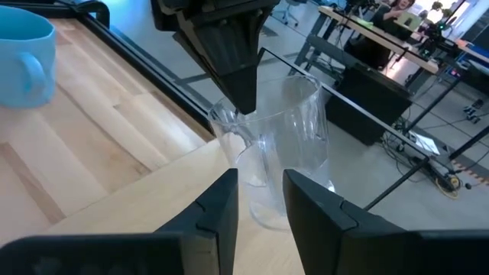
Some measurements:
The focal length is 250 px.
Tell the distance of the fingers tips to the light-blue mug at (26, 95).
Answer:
My estimate: 35.0 centimetres.
